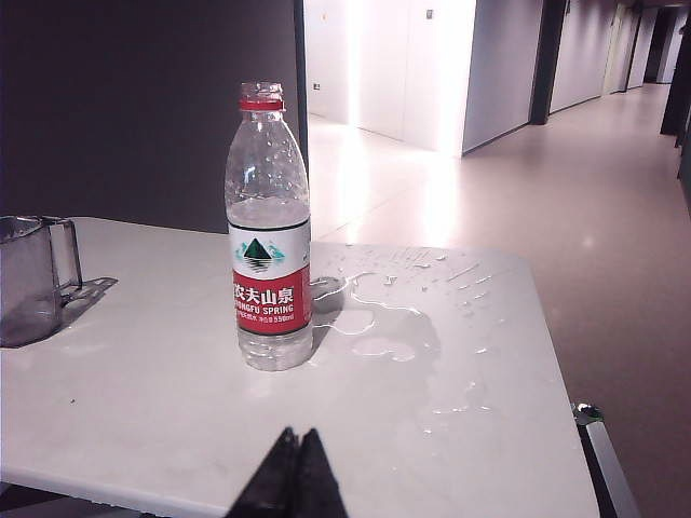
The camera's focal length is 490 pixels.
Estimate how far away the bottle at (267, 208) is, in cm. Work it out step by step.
Physical size: about 22.7 cm
Opposite edges: (256, 83), (282, 368)
Size in the image = sqrt((282 - 256)^2 + (368 - 83)^2) = 286 px
Distance = focal length * physical size / size in the image = 490 * 22.7 / 286 = 38.9 cm
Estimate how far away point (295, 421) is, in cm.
35.7
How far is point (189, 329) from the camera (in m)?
0.477
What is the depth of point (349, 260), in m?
0.642
